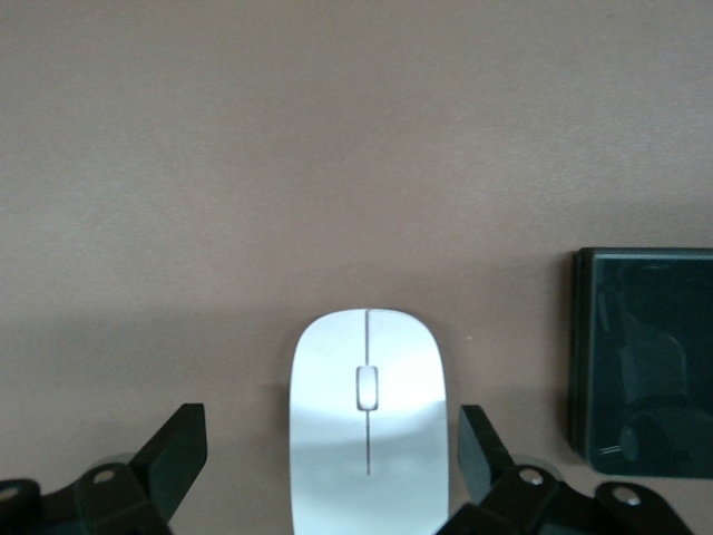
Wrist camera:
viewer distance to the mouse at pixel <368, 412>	15 cm
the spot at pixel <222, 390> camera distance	18 cm
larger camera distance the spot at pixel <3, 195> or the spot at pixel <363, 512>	the spot at pixel <3, 195>
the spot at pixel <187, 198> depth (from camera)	17 cm
